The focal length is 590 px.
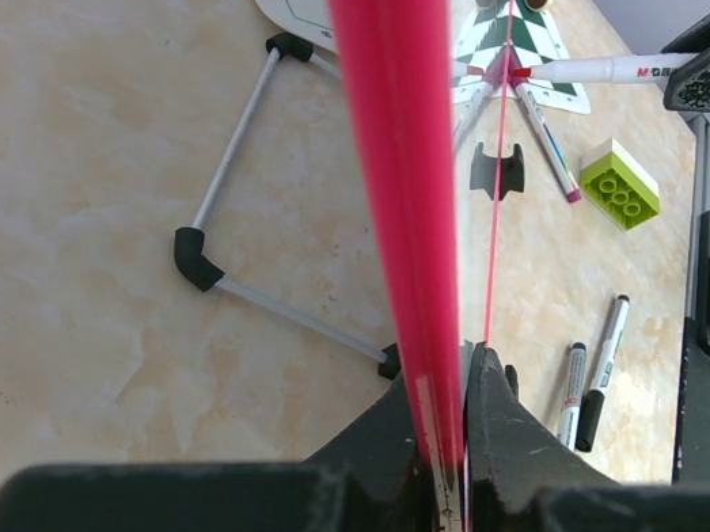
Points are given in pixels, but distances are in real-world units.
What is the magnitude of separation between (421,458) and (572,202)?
386mm

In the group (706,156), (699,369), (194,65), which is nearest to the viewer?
(194,65)

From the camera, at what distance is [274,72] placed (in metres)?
0.312

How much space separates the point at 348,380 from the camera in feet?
0.847

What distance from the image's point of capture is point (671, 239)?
1.686 feet

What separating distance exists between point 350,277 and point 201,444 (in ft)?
0.336

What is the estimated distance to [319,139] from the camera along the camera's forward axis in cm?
30.9

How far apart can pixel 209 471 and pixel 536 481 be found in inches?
2.01

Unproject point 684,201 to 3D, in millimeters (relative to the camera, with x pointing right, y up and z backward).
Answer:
(347, 69, -575)

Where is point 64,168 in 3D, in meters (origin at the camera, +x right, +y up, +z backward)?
(-0.104, 0.035, -0.232)

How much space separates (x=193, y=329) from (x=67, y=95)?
0.102 meters

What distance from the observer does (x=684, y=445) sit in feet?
1.263

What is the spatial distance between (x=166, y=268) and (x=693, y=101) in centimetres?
20.6

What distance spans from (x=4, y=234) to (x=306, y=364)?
0.114m

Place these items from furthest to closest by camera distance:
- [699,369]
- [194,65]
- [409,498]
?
[699,369]
[194,65]
[409,498]

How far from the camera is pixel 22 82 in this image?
23.8 cm

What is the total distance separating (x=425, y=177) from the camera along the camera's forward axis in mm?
50

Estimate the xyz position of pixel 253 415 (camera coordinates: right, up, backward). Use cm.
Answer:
(-3.8, -5.7, -23.0)

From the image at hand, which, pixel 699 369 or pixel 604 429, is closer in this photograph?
pixel 604 429

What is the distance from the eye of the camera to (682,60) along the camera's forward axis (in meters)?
0.195

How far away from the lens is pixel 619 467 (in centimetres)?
33.8

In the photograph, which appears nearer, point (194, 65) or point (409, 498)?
point (409, 498)
